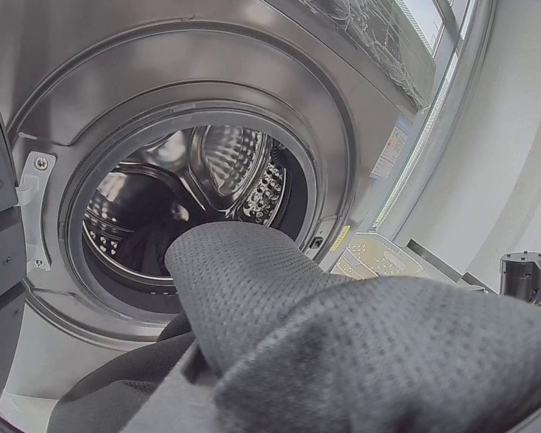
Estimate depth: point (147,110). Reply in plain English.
The z-distance from the camera to point (147,110) is 17.4 cm.
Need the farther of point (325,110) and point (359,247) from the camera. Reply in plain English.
Checking point (325,110) against point (359,247), the farther from the camera turns out to be point (359,247).
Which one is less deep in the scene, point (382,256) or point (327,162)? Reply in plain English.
Of point (382,256) and point (327,162), the lower depth value goes to point (327,162).
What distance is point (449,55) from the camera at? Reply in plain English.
Along the camera's viewing axis, point (449,55) is 148.0 cm out.
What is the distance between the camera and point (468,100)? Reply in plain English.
The distance from the camera to point (468,100) is 163.1 cm.
